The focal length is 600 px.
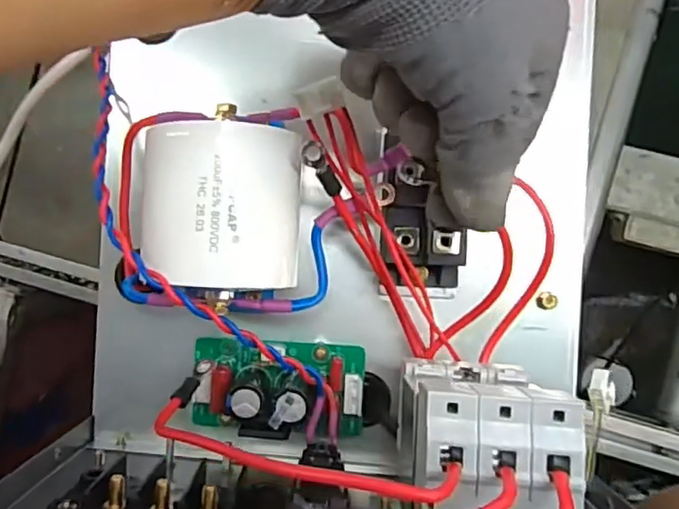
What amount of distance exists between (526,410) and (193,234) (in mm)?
144

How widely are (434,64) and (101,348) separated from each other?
24.7 centimetres

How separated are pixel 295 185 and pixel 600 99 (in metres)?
0.494

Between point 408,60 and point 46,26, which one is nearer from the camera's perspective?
point 46,26

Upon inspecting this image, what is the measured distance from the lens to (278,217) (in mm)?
276

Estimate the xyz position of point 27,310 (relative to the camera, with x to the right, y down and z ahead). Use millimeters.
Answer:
(-358, 65, 648)

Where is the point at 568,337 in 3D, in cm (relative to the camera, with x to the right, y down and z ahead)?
(11.7, 4.3, 33.3)

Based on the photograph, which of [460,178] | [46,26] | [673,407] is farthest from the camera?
[673,407]

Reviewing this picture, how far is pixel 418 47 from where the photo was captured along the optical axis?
0.181m

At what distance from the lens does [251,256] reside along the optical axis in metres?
0.263

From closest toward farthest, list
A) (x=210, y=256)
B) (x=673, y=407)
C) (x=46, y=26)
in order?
(x=46, y=26) → (x=210, y=256) → (x=673, y=407)

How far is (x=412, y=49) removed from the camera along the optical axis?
0.598 ft

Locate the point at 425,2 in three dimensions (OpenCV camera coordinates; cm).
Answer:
(2.3, -7.0, 17.2)

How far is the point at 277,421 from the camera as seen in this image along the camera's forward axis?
0.273 meters

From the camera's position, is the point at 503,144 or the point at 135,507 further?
the point at 135,507

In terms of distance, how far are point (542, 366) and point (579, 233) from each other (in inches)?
2.84

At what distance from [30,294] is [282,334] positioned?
446 millimetres

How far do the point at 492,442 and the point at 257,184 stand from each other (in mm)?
138

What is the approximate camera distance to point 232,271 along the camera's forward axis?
10.15 inches

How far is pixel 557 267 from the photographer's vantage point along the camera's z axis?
0.334m

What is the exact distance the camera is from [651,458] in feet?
2.152

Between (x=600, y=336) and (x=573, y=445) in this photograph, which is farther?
(x=600, y=336)

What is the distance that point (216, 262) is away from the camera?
253 mm
